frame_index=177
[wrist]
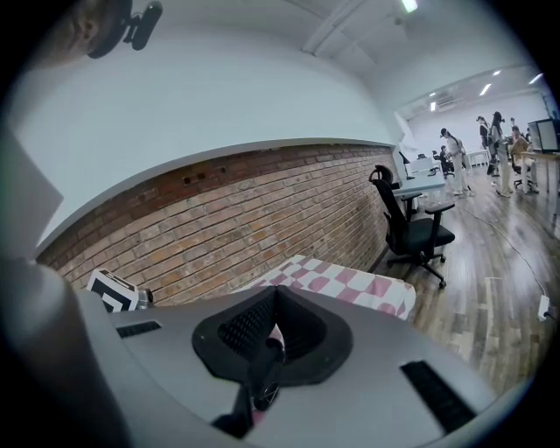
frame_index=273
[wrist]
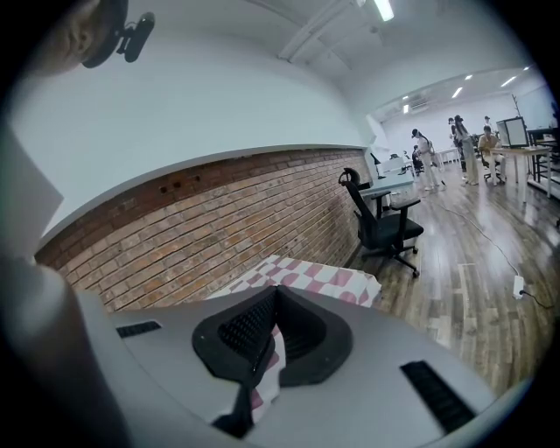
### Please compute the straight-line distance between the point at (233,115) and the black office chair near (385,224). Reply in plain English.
About 1554 millimetres apart.

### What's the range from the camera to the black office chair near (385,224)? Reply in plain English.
Around 1110 millimetres.

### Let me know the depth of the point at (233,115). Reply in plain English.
Somewhere near 655 millimetres.

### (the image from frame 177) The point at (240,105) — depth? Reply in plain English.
It's 559 millimetres away.

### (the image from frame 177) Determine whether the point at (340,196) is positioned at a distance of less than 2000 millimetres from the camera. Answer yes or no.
yes

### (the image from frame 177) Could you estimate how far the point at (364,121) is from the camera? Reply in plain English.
Depth: 1223 millimetres.

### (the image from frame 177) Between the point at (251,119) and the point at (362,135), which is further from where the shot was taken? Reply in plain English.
Looks like the point at (362,135).

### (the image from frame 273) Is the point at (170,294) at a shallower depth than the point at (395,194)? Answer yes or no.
yes

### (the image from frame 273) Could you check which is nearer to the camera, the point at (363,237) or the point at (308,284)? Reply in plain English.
That's the point at (308,284).

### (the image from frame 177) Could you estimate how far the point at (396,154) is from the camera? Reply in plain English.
Looks like 1855 millimetres.

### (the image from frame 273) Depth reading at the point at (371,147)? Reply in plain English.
2129 millimetres from the camera.

